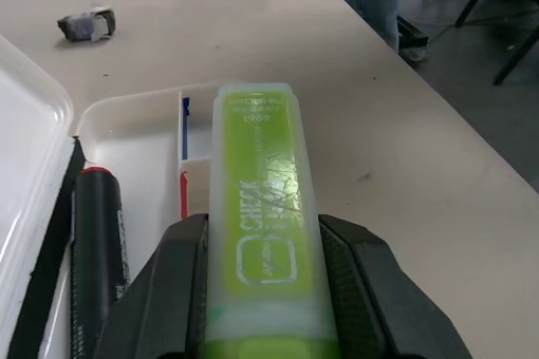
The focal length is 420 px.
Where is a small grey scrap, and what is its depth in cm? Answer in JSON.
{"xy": [85, 24], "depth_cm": 29.1}
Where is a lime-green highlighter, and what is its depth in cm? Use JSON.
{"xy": [261, 224], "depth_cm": 9.6}
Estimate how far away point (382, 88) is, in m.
0.22
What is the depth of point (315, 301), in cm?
8.2
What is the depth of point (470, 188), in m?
0.16
